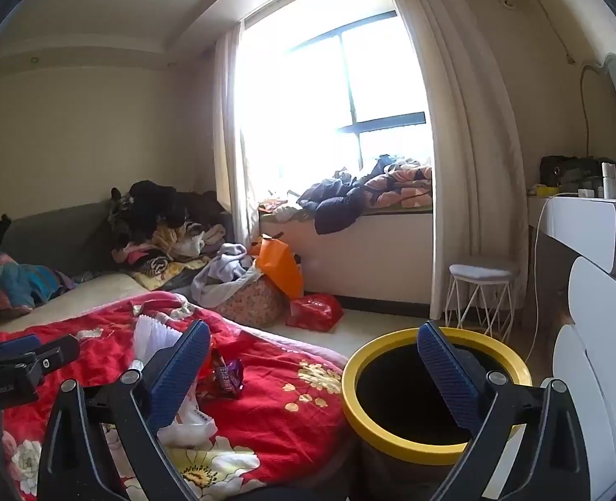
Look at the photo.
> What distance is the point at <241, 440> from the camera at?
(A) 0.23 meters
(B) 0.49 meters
(A)
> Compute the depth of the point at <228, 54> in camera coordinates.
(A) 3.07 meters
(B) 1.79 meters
(B)
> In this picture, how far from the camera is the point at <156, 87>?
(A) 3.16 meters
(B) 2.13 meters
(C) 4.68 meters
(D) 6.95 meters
(B)
